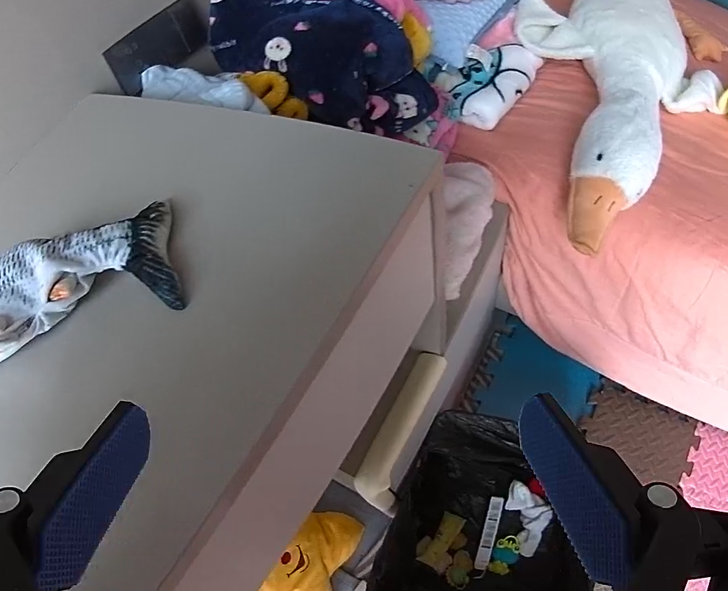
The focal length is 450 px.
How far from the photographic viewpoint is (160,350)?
252mm

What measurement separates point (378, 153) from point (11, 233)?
370 millimetres

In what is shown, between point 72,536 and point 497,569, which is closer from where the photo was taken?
point 72,536

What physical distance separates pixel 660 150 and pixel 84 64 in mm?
831

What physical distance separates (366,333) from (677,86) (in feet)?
2.757

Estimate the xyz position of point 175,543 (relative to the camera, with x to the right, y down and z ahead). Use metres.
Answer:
(-0.093, 0.128, 0.191)

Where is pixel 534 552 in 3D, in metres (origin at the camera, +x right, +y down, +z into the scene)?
(0.332, 0.491, 0.719)

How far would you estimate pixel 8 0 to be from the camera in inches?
12.59

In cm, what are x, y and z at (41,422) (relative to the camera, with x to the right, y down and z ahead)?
(-21.1, 8.8, 23.5)

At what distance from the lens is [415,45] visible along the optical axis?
567 mm

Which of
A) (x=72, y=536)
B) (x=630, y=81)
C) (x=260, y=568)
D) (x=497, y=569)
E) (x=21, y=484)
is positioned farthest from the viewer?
(x=497, y=569)

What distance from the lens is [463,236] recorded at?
0.614 meters

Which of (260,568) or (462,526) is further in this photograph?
(462,526)

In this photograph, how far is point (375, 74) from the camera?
491 millimetres

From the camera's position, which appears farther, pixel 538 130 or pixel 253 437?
pixel 538 130

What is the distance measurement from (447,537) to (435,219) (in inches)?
26.93

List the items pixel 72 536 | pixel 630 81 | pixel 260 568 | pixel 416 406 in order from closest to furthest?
pixel 72 536
pixel 260 568
pixel 416 406
pixel 630 81

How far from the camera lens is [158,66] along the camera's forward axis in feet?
1.796

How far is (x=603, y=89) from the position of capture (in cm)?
64.6

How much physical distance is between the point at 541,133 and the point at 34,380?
75.2cm

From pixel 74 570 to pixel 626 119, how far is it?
73.4cm

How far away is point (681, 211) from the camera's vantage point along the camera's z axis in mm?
574

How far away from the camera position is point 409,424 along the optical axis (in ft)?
1.735
